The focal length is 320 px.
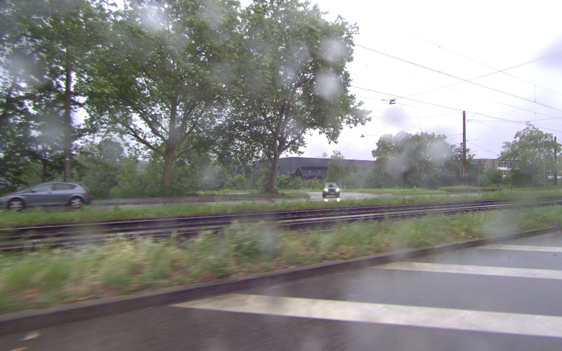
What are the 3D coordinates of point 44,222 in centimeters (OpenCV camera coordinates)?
(-694, 133, 937)

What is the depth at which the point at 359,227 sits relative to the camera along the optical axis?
6763mm

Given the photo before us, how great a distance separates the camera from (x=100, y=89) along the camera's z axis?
18.1 meters

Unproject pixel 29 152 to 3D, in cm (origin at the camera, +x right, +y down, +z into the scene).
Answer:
(-2022, -181, 2561)

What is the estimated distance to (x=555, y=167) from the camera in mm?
70971

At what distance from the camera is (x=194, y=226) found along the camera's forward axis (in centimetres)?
869

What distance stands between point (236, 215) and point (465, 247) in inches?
299

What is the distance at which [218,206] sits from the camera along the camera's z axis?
41.9 ft

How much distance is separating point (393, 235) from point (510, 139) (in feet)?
276

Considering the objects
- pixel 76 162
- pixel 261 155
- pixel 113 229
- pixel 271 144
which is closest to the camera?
pixel 113 229

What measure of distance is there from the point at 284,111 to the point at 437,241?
2799 cm

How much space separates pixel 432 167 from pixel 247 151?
49.6m

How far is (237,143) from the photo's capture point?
126 feet

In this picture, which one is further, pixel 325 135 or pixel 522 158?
pixel 522 158

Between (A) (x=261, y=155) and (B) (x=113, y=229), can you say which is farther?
(A) (x=261, y=155)

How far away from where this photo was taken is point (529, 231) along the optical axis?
8.69 meters

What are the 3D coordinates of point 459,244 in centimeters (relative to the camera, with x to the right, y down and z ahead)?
(373, 139, 687)

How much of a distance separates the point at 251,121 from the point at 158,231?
23.4m

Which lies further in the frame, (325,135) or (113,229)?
(325,135)

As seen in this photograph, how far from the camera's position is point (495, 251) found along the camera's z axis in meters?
7.85

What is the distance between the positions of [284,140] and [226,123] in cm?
816

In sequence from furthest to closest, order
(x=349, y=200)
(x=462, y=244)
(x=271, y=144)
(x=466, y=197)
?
(x=271, y=144), (x=466, y=197), (x=349, y=200), (x=462, y=244)

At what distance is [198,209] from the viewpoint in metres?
12.2
